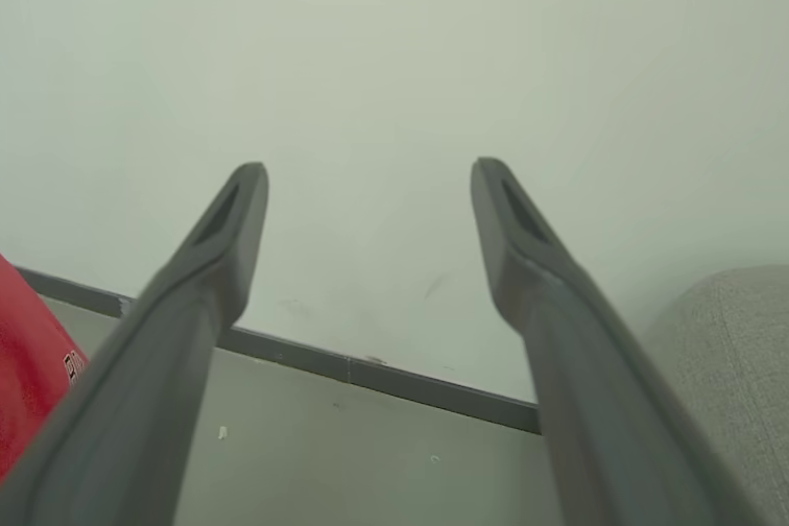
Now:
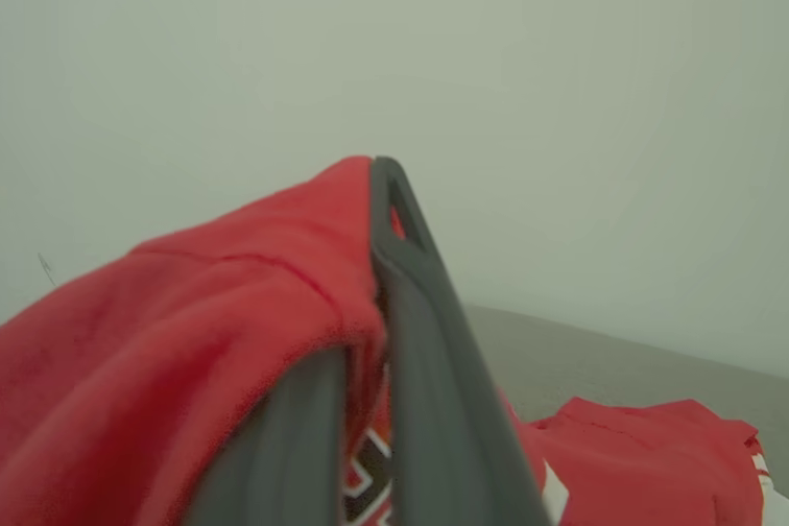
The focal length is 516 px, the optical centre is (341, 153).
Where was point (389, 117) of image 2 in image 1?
[621, 23]
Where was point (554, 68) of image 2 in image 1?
out of view
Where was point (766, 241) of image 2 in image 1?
out of view
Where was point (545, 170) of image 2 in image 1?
out of view
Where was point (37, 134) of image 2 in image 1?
[194, 129]
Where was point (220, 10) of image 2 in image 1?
out of view
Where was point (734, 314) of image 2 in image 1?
out of view
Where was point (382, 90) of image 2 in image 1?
out of view
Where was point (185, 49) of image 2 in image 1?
out of view
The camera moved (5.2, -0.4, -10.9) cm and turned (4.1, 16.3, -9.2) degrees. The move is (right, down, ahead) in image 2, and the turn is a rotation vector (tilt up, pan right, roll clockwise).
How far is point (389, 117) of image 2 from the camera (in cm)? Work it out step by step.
In image 1: (621, 23)
Lens distortion: small
With the camera's turn undone = (621, 23) rotated by (-4.1, -16.3, 9.2) degrees = (463, 103)
Parallax in x = 463 - 389 = 74 px
Pixels from centre = 463 - 341 = 122 px
Depth = (focal length × move right - pixels from centre × move ahead) / parallax = (516 × 5.2 - 122 × (-10.9)) / 74 = (2683.2 - (-1329.8)) / 74 = 4013 / 74 = 54.2 cm
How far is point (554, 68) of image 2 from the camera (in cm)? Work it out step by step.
In image 1: out of view, so can't triangulate
Estimated depth ≈ 49.9 cm
